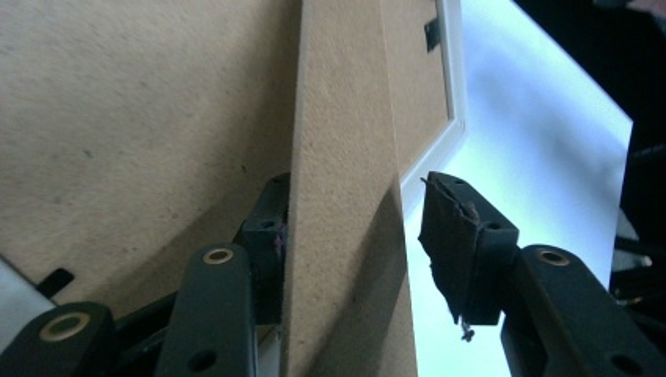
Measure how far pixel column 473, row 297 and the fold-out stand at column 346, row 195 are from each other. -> 1.4in
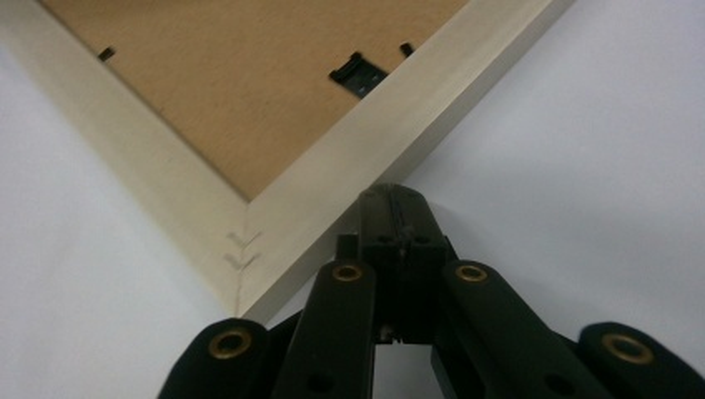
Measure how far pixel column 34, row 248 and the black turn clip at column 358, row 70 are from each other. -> 5.4in
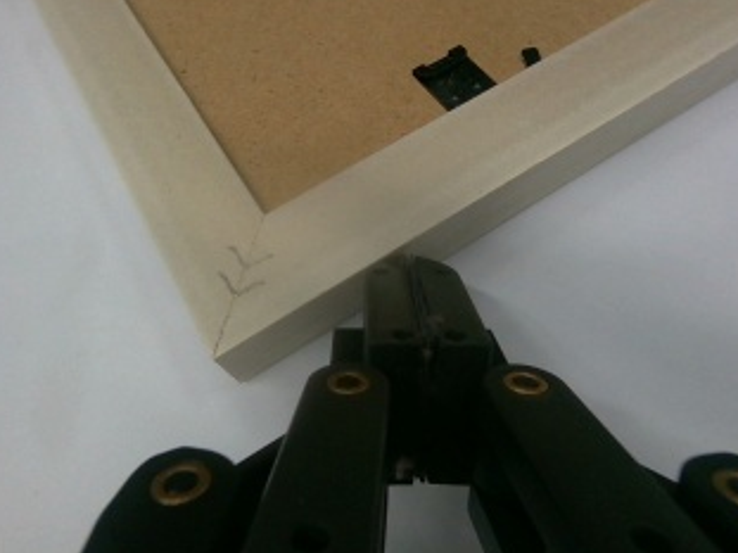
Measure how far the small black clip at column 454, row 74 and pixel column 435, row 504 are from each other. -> 4.7in
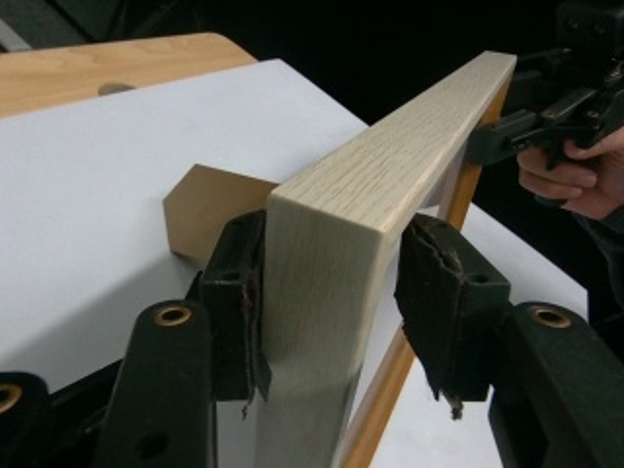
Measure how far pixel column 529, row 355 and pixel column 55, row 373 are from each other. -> 8.4in
